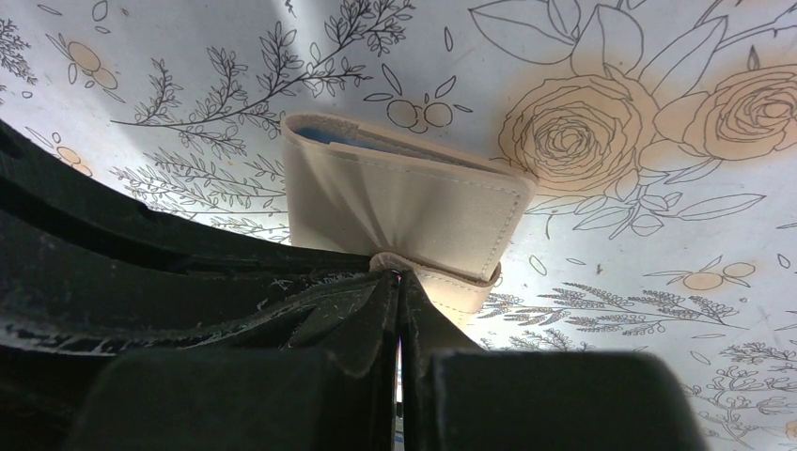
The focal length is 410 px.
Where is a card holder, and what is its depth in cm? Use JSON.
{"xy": [402, 201], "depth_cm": 12.3}
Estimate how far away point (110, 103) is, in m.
0.142
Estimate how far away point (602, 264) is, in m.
0.146
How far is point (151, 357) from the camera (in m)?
0.034
